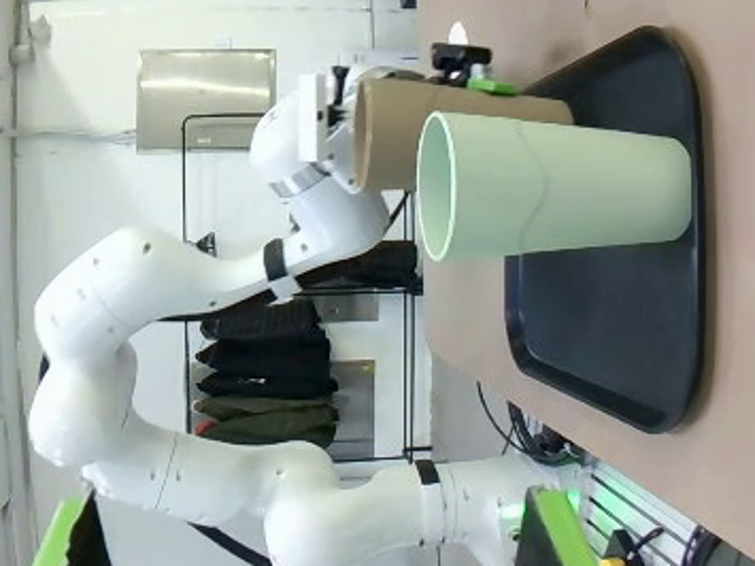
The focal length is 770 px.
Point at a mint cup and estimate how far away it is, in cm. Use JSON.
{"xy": [509, 186], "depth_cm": 39.8}
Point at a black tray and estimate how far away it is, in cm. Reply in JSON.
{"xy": [602, 322], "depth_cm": 55.2}
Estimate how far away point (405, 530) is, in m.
0.938
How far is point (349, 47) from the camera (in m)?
4.450
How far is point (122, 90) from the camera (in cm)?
445.6
